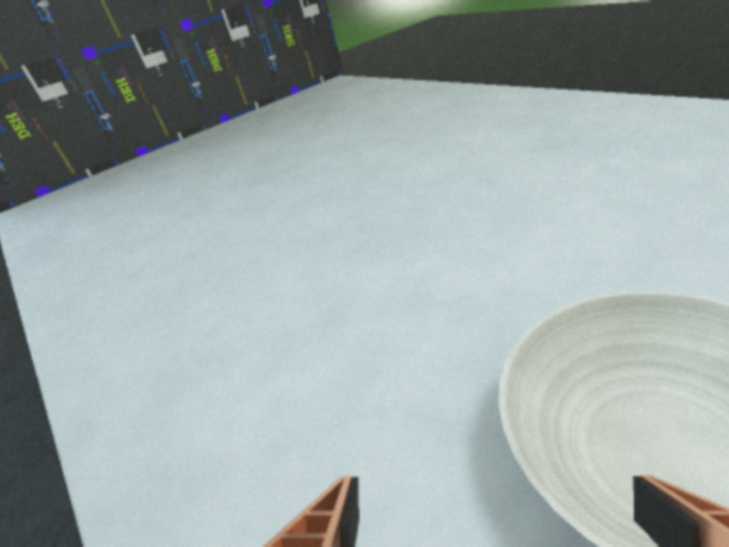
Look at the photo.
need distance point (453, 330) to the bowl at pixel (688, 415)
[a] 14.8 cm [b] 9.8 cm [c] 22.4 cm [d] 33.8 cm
[a] 14.8 cm
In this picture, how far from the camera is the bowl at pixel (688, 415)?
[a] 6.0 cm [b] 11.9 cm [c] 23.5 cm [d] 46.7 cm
[c] 23.5 cm
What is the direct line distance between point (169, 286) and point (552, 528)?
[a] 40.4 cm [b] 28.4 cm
[a] 40.4 cm
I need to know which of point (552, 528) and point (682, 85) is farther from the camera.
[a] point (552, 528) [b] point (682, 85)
[b] point (682, 85)
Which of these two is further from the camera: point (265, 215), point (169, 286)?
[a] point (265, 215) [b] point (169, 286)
[a] point (265, 215)
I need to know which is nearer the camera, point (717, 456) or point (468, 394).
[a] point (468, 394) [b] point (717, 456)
[b] point (717, 456)
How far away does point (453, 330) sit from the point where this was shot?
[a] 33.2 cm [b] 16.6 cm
[a] 33.2 cm
